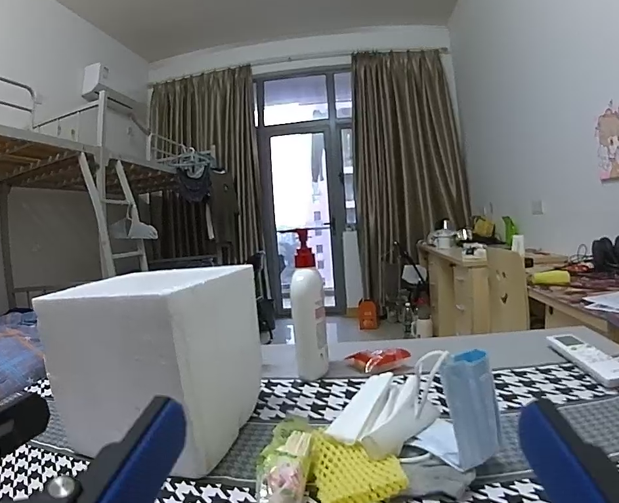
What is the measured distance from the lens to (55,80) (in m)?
2.706

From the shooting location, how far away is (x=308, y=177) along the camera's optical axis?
13.877 feet

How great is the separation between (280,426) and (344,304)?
12.794ft

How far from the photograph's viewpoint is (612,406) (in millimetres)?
313

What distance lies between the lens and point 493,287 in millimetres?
1357

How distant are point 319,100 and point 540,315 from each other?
368.5 centimetres

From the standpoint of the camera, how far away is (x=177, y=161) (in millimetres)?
3184

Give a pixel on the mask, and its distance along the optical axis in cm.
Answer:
(472, 410), 24.7 cm

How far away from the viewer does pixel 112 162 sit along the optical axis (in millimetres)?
2218

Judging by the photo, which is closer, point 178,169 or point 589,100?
point 589,100

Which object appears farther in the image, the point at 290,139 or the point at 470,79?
the point at 290,139

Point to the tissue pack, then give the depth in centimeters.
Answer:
[367,410], 34.1 centimeters

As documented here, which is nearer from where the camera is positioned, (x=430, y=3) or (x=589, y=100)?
(x=589, y=100)

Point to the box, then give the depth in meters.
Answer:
(148, 357), 0.281 meters

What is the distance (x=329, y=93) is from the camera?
4.125 meters

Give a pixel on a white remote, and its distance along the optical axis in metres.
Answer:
(591, 359), 0.405 metres

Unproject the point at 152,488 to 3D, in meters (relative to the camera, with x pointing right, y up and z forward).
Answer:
(-0.041, -0.058, 0.083)

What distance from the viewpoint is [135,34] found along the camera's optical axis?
138.26 inches

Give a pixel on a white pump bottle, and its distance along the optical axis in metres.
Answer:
(308, 318), 0.506 metres

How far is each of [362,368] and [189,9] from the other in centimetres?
390.5

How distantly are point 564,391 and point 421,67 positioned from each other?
13.525 feet

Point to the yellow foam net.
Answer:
[361, 469]

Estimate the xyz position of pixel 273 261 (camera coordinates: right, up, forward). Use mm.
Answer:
(-380, -108, 4236)
